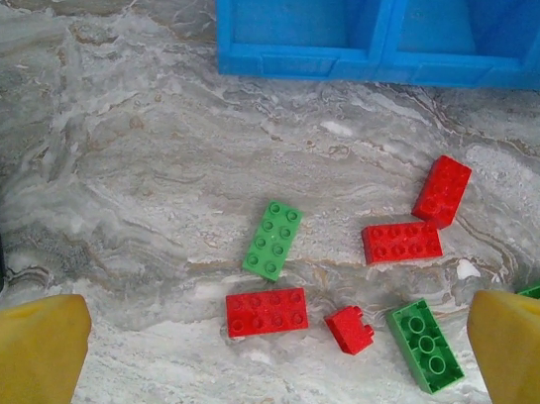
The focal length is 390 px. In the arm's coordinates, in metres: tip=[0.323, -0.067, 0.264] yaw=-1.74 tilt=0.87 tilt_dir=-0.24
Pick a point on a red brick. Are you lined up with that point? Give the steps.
Red brick: at (267, 312)
Where the gripper would land if it went straight down: (253, 335)
Error right in the image ≈ 0.010 m
Error up in the image ≈ 0.016 m
Image right, in the arm's axes = (cos(yaw), sin(yaw)) = (cos(-1.74), sin(-1.74)) = (-0.168, -0.986)
Image up, in the arm's axes = (-sin(yaw), cos(yaw)) = (0.986, -0.168)
Move = error right × image right + error up × image up = 0.010 × (-0.168, -0.986) + 0.016 × (0.986, -0.168) = (0.014, -0.013) m
New position = tip + move = (0.323, -0.067) + (0.014, -0.013) = (0.337, -0.080) m
Distance to move = √(0.014² + (-0.013)²) = 0.019 m
Lined up (within 0.02 m)? 0.019 < 0.02, so yes
